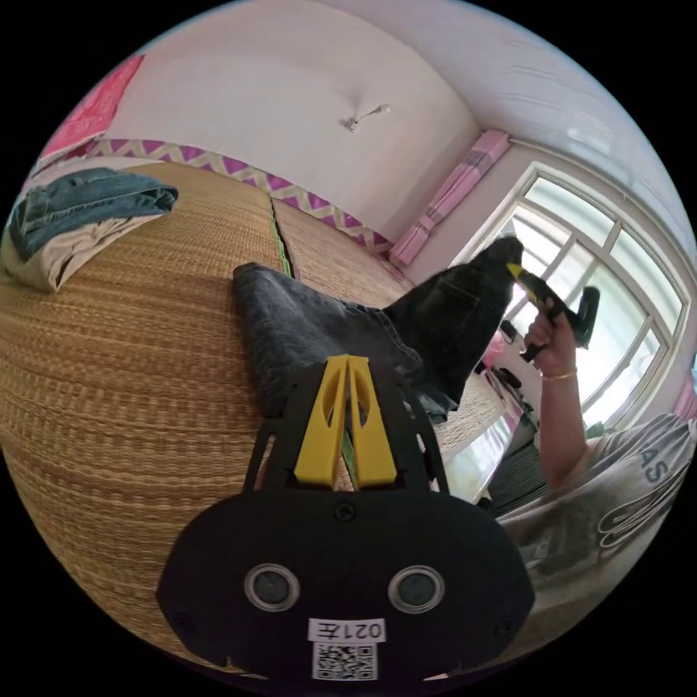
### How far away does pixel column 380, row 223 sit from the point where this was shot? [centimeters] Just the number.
277

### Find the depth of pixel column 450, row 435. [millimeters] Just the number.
559

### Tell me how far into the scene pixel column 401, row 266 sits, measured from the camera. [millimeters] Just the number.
3027

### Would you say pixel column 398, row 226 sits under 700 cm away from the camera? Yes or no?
Yes.

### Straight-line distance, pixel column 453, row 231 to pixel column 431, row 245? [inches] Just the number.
15

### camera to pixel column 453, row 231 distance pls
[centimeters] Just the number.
238

